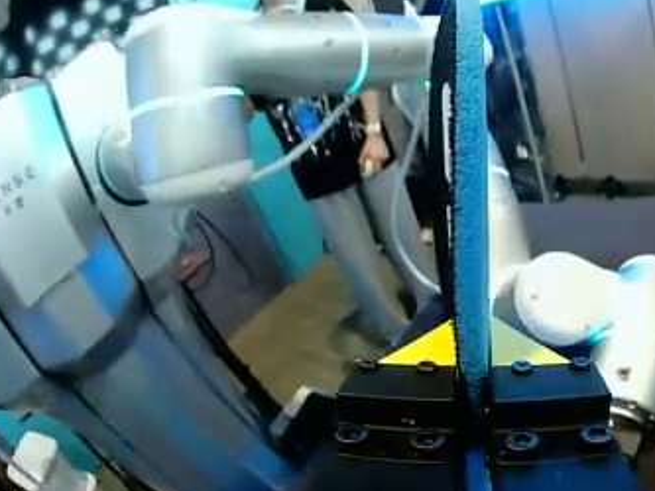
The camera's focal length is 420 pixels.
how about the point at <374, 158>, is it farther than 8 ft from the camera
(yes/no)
no
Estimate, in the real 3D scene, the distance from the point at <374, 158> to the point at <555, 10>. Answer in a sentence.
The distance is about 4.0 ft.
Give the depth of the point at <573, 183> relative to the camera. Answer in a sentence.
The depth is 6.7 ft.
